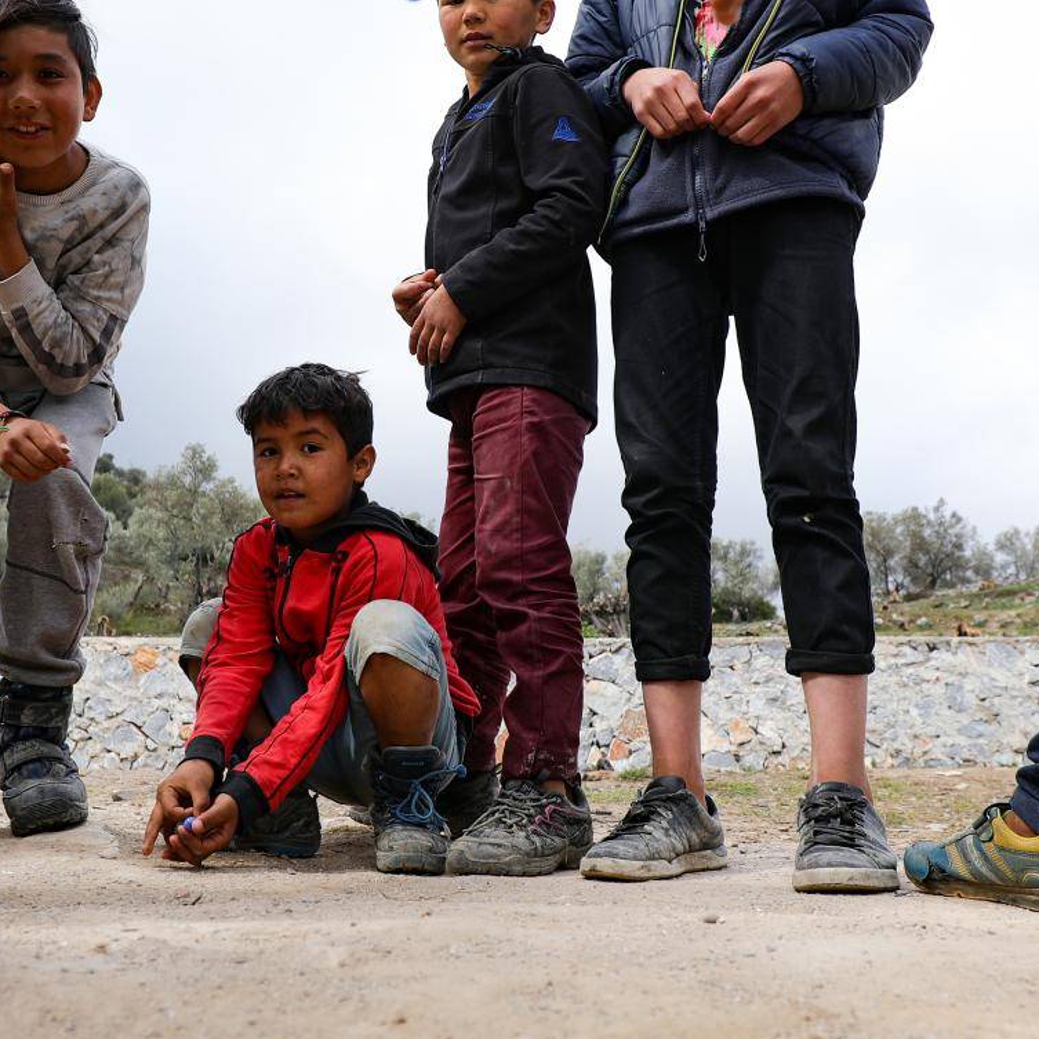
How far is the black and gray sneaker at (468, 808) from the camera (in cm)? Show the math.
Edges: (497, 773), (448, 830)
Actual span across the view ≈ 16.5 cm
Span in pixels = √((497 − 448)² + (830 − 773)²) = 75 px
Focal length ≈ 1380 px
Depth = focal length × actual span ÷ span in pixels = 1380 × 16.5 ÷ 75 = 303.6 cm
